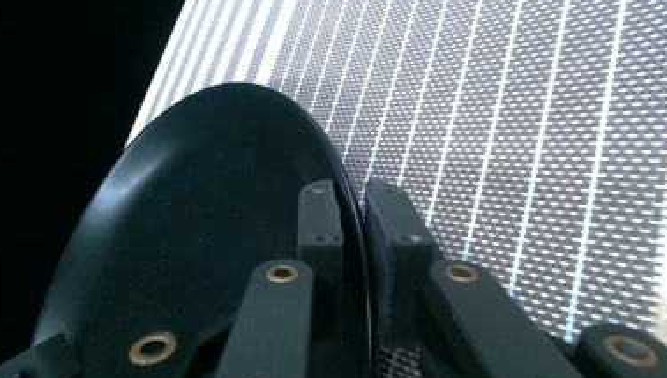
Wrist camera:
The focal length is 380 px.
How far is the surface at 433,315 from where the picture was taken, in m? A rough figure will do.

roughly 0.07 meters

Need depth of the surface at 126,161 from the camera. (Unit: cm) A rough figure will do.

roughly 22 centimeters

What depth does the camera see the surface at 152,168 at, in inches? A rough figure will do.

roughly 8 inches

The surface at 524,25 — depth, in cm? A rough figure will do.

roughly 12 centimeters

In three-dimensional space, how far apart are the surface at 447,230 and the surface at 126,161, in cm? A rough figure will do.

roughly 19 centimeters

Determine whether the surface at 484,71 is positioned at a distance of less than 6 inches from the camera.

yes

